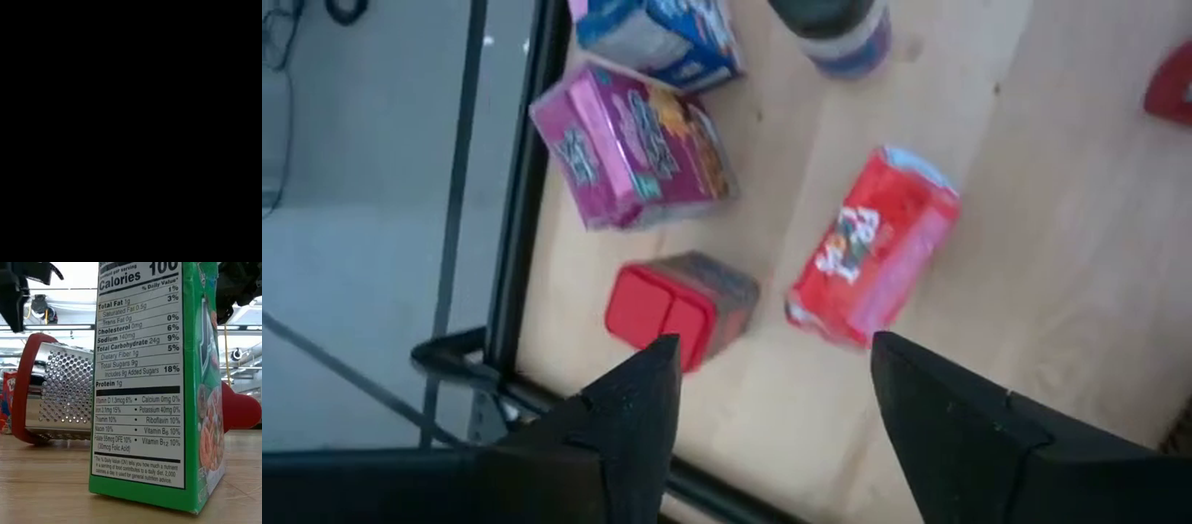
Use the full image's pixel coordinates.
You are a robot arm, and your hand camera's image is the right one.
Distance between end-effector fingertips and the red carton at [873, 266]? Use a full sentence.
From the end effector fingertips to the red carton at [873, 266] it is 6.9 cm.
